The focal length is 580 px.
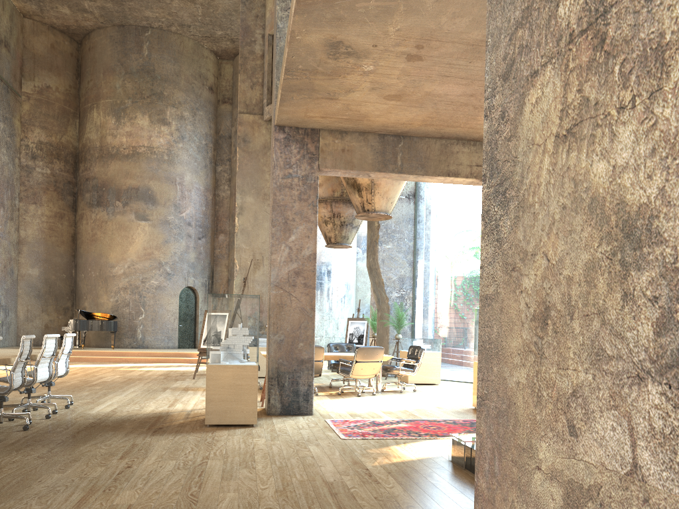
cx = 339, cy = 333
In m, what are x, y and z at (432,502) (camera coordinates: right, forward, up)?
(0.63, 3.96, -1.15)

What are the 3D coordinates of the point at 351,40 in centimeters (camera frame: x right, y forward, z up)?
(11, 541, 272)

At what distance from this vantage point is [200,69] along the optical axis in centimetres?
2143

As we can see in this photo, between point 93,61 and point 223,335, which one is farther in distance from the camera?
point 223,335

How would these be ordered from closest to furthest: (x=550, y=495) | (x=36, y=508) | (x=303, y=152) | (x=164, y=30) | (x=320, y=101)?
(x=550, y=495)
(x=36, y=508)
(x=320, y=101)
(x=303, y=152)
(x=164, y=30)

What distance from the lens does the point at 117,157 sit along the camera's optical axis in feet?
66.5

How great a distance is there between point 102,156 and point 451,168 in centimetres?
1623

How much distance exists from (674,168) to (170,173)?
21.6m

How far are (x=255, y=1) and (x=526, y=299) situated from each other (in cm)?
1605

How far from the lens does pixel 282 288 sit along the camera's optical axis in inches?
306

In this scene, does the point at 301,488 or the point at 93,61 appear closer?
the point at 301,488

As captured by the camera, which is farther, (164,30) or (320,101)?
(164,30)

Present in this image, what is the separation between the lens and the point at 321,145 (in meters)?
7.83

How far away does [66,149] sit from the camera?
69.3ft

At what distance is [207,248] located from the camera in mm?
22013

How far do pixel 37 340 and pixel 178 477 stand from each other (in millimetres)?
18437

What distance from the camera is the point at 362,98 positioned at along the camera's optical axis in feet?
22.2

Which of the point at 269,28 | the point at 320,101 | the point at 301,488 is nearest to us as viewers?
the point at 301,488

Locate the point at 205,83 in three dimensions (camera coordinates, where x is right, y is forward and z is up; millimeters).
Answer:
(-4991, 21659, 9300)

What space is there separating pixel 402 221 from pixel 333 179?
286cm

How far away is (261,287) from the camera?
1461 cm

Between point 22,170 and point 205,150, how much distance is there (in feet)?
20.5

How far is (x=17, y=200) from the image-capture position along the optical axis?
19.7 m
